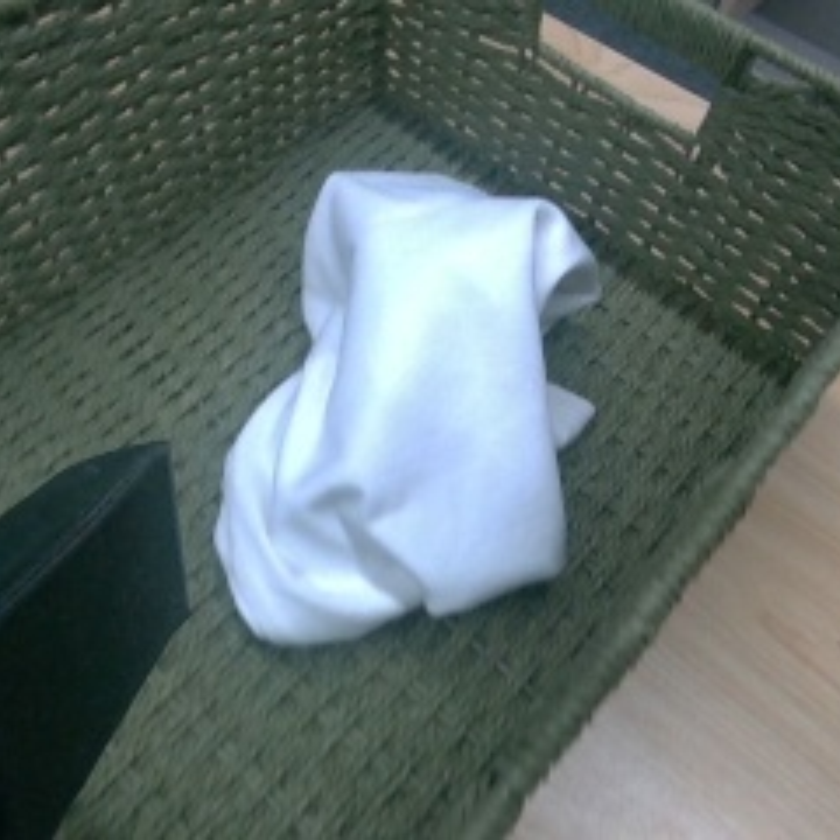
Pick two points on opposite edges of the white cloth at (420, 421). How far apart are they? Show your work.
Actual size ≈ 10.3 cm
Edge pixels: (270, 393), (559, 448)
Apparent size = √((559 − 270)² + (448 − 393)²) = 294 px
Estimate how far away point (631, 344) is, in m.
0.325
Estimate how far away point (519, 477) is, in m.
0.235
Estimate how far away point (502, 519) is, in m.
0.232
